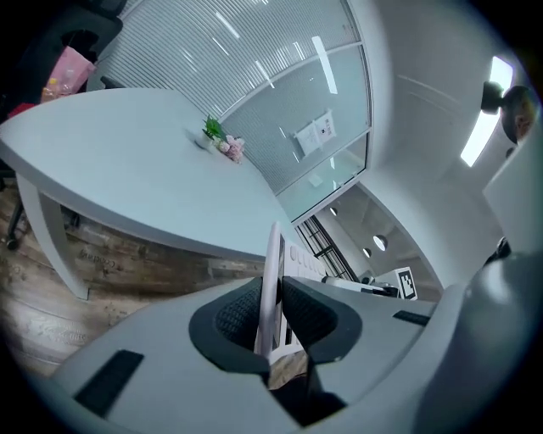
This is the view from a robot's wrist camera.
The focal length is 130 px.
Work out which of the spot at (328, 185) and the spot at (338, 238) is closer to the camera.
Of the spot at (328, 185) and the spot at (338, 238), the one in front from the camera's view is the spot at (328, 185).

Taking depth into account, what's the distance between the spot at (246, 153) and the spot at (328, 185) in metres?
The direct distance between the spot at (246, 153) and the spot at (328, 185) works out to 1.67 m.

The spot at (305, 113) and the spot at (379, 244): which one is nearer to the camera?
Weighing the spot at (305, 113) against the spot at (379, 244) for camera distance, the nearer is the spot at (305, 113).

